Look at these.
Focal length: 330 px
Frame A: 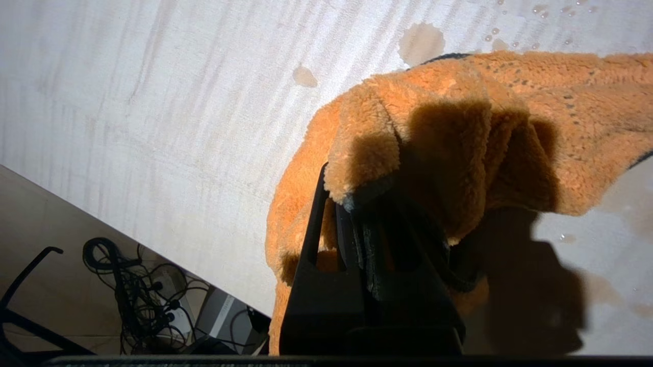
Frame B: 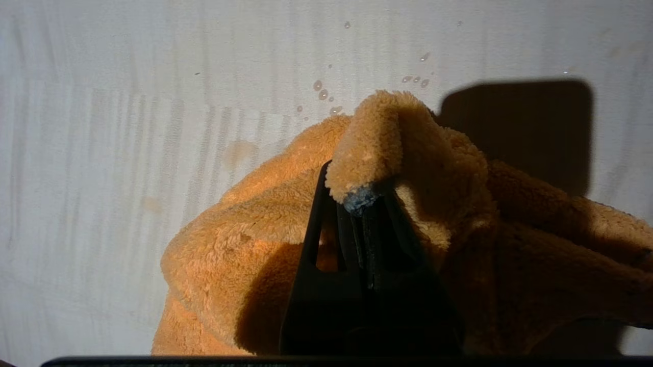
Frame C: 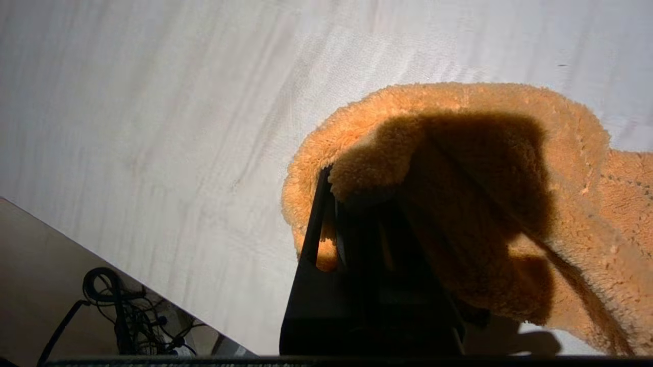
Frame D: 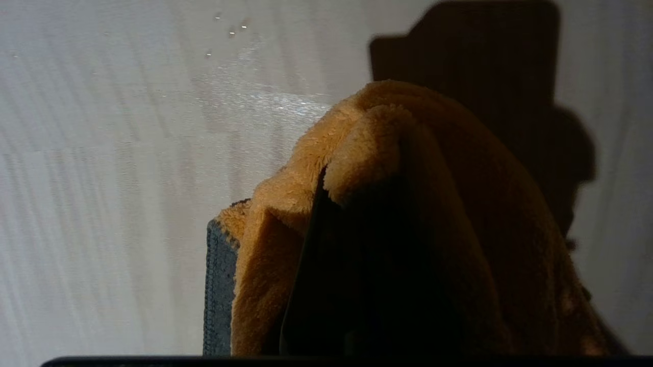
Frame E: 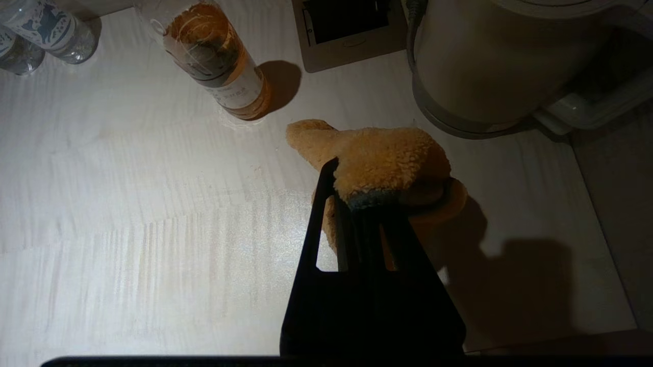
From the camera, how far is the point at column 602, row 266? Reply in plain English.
It's roughly 32.5 cm from the lens.
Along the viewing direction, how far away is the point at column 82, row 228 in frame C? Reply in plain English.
Roughly 24.1 cm from the viewpoint.
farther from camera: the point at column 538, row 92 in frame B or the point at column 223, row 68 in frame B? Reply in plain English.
I'd go with the point at column 223, row 68 in frame B.
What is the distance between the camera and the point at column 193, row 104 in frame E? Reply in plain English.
44.3 cm or so.
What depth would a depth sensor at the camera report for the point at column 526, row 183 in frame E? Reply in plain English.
Close to 35.1 cm.
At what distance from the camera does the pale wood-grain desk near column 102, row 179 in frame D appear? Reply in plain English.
I'd say 15.1 cm.
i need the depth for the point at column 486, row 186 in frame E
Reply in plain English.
35.7 cm or so.
